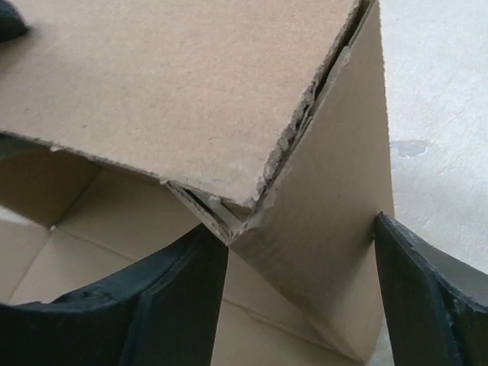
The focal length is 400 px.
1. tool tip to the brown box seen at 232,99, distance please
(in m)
0.080
